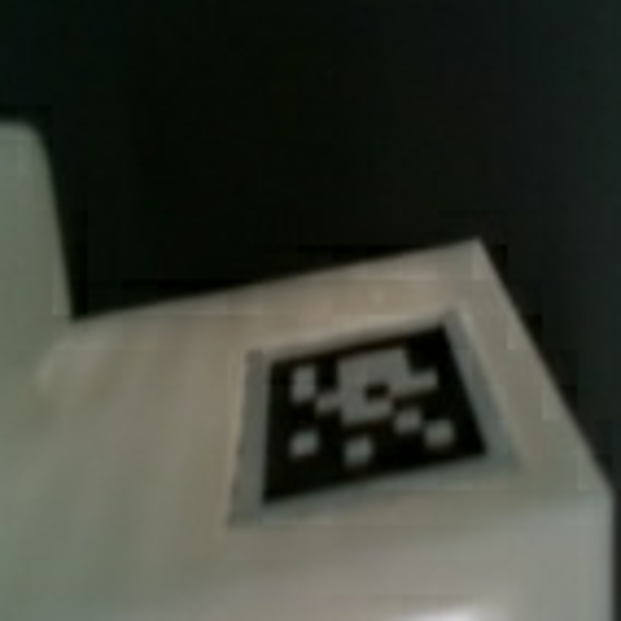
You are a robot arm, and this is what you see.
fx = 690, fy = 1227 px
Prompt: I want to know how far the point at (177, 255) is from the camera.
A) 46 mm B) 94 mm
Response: B) 94 mm

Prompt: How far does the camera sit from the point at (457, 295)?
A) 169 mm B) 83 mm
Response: B) 83 mm

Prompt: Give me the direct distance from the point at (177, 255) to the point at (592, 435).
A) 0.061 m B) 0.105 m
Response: A) 0.061 m

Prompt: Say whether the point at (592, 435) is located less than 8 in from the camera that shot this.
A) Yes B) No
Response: A) Yes

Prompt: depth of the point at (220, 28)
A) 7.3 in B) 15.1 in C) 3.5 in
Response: C) 3.5 in

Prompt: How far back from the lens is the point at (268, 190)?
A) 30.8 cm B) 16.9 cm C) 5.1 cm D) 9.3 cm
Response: D) 9.3 cm

